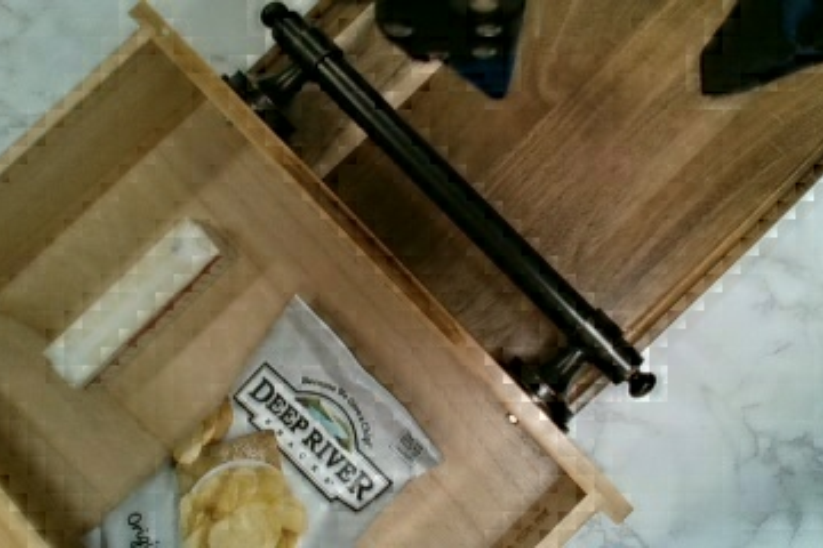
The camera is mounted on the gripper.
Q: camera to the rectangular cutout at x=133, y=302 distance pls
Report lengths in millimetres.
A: 407 mm, roughly.
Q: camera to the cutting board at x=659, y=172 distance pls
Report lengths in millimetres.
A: 450 mm, roughly.
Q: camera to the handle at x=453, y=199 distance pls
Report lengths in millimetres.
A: 385 mm, roughly.
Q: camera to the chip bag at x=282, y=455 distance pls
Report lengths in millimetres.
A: 393 mm, roughly.
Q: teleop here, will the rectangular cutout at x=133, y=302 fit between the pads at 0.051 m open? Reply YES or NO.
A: YES
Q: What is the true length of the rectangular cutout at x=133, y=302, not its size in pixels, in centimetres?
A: It measures roughly 11.5 cm.
